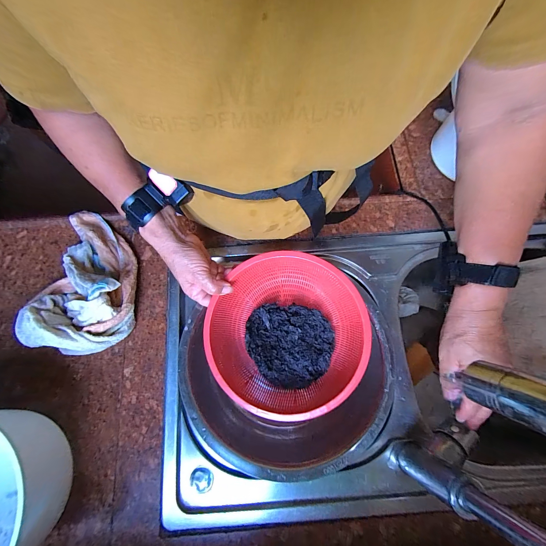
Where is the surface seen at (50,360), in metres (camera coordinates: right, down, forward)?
(-0.365, 0.145, 0.412)

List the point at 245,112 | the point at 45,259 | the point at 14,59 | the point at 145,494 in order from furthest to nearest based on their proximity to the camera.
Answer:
the point at 45,259
the point at 145,494
the point at 14,59
the point at 245,112

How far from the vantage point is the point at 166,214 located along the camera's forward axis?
36.6 cm

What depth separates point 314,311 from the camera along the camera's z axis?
407 millimetres

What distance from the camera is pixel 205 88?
18.7cm

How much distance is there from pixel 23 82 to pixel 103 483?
1.590ft

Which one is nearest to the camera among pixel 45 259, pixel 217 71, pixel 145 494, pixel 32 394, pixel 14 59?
pixel 217 71

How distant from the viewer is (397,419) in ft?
1.297

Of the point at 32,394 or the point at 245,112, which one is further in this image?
the point at 32,394

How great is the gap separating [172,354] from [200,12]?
39.2 centimetres

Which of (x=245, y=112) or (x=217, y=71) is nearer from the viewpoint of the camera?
(x=217, y=71)

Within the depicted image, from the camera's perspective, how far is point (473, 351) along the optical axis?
0.290 m

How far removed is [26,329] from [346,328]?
469 millimetres

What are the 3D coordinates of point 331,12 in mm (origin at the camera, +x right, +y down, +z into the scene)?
(31, -141, 153)

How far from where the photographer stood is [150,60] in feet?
0.579

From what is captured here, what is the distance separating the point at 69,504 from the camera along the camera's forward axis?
33.4cm

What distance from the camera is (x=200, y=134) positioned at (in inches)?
8.42

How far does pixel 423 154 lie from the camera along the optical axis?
1.761 feet

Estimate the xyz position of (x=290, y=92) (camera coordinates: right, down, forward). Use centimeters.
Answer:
(1.1, -12.2, 18.7)

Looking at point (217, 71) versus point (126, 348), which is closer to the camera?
point (217, 71)

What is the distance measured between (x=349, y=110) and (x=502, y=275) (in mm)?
237

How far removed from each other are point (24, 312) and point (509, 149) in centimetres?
61.8

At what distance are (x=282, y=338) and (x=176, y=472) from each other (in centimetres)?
24.5
